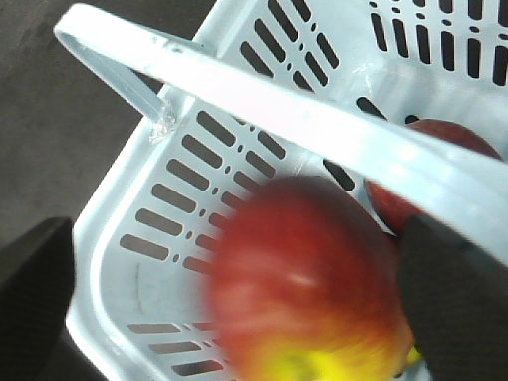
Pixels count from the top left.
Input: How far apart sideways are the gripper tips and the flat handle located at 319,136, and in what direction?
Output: Should be 2.0 cm right.
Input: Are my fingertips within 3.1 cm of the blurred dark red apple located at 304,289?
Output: No.
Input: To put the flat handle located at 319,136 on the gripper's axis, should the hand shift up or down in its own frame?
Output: You'd move up.
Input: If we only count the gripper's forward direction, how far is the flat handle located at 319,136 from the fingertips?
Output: Around 1.4 cm to go.
